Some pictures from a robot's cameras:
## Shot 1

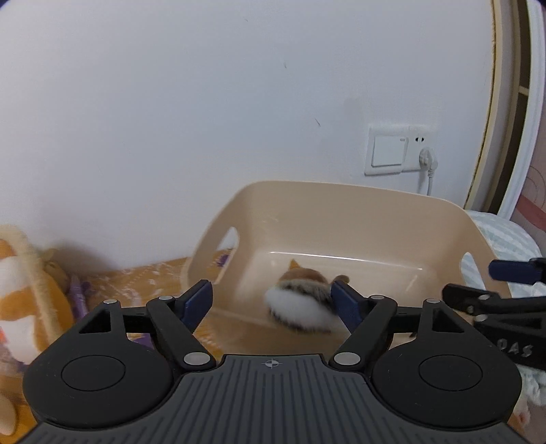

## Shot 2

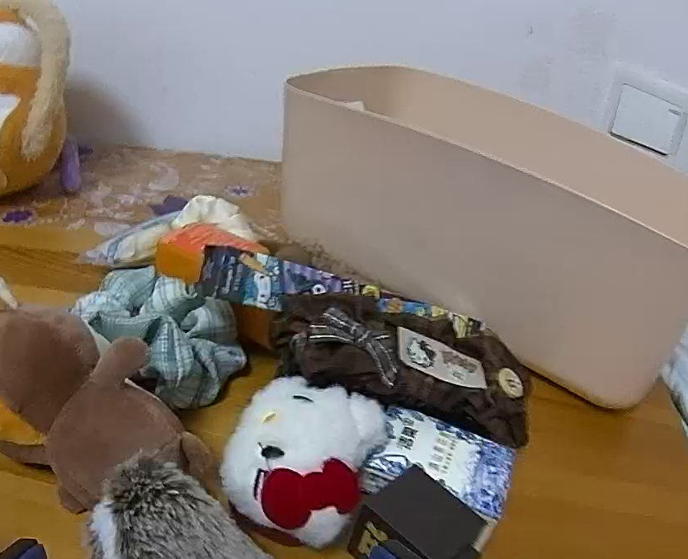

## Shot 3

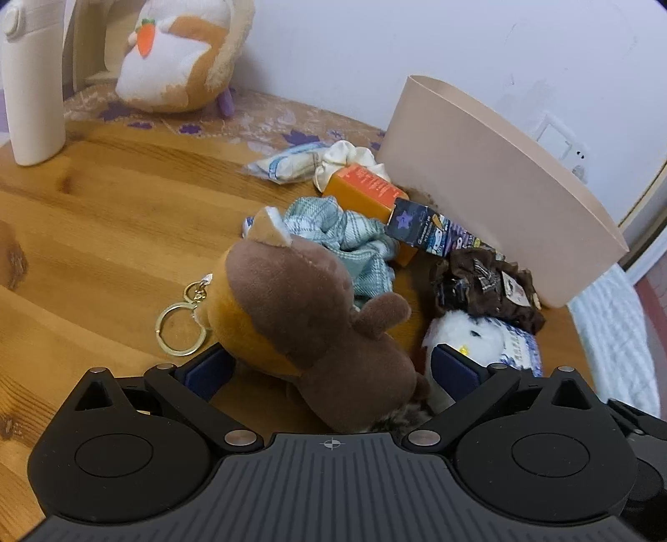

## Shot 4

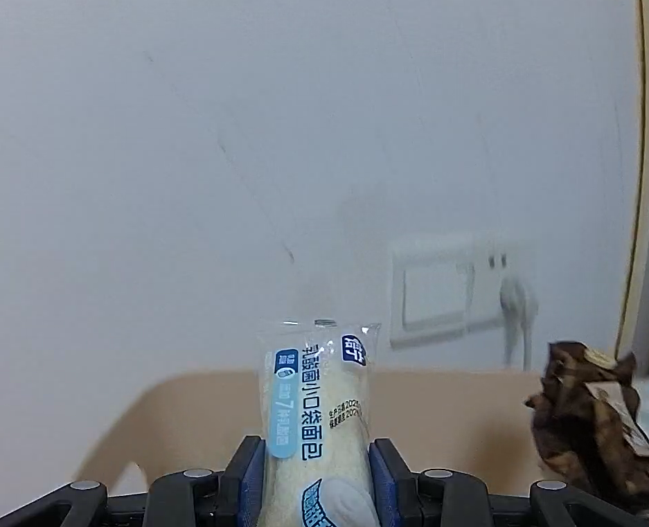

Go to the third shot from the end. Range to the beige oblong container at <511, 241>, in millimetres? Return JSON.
{"result_mm": 327}
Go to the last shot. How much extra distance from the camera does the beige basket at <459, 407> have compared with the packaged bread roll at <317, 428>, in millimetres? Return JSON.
{"result_mm": 192}
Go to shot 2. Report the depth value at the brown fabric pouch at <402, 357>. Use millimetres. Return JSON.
{"result_mm": 270}
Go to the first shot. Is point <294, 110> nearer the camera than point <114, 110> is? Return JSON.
{"result": false}
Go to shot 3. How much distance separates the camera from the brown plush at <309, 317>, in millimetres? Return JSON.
{"result_mm": 111}
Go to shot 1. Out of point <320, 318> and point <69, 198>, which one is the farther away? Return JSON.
{"result": "point <69, 198>"}
